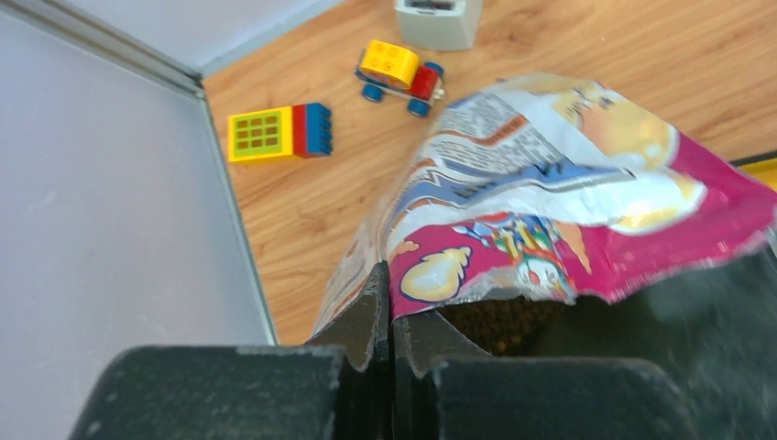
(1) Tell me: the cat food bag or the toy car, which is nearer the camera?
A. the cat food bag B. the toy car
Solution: A. the cat food bag
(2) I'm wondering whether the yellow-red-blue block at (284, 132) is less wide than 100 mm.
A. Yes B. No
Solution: A. Yes
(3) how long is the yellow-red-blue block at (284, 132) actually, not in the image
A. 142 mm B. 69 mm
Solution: A. 142 mm
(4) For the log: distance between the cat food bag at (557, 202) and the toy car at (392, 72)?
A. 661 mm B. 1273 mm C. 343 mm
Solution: C. 343 mm
